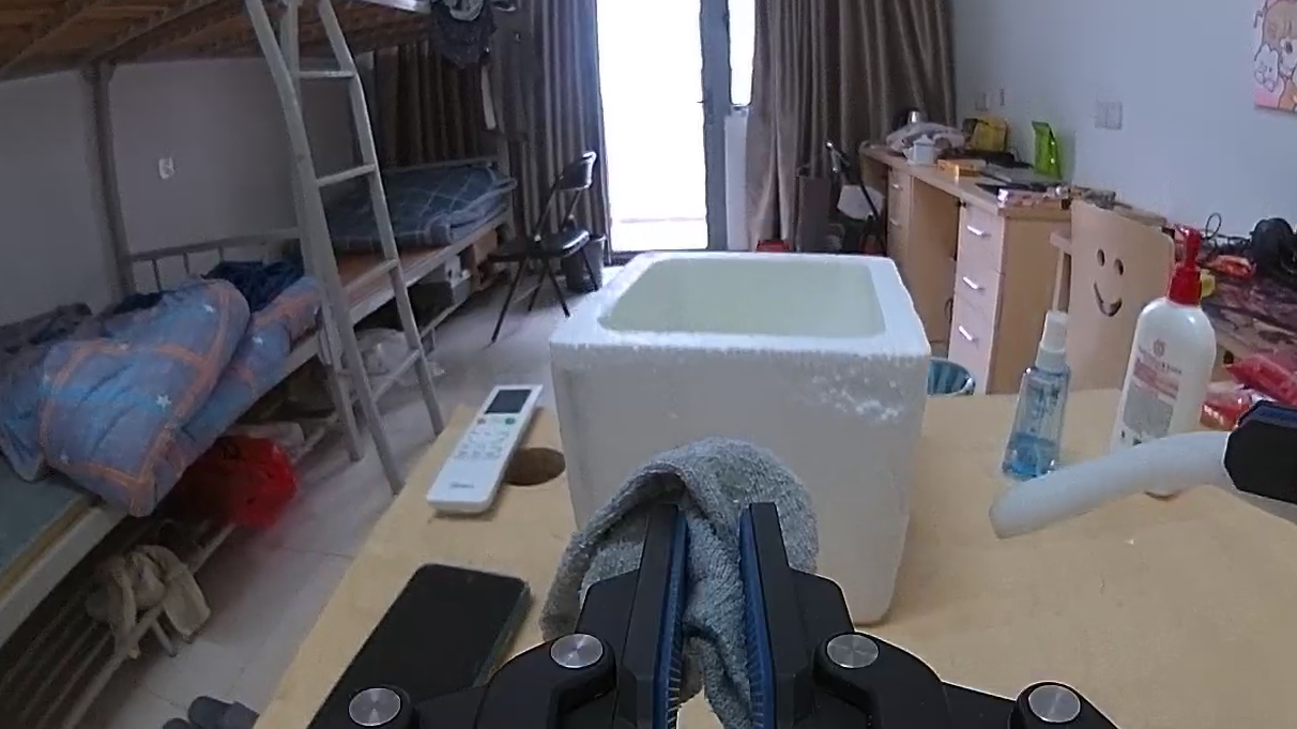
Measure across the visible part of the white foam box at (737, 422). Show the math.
Real span ≈ 17.1 cm
Endpoints: (554, 398), (918, 447)
Span in pixels = √((918 − 554)² + (447 − 398)²) = 367 px
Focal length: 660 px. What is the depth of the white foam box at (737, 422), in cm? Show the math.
Distance from the camera = focal length × real span / span in pixels = 660 × 17.1 / 367 = 30.8 cm
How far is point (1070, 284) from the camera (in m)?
1.203
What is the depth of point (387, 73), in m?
3.366
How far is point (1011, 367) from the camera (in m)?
1.763
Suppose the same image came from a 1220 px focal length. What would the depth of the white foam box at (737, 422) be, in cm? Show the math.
Distance from the camera = focal length × real span / span in pixels = 1220 × 17.1 / 367 = 56.8 cm
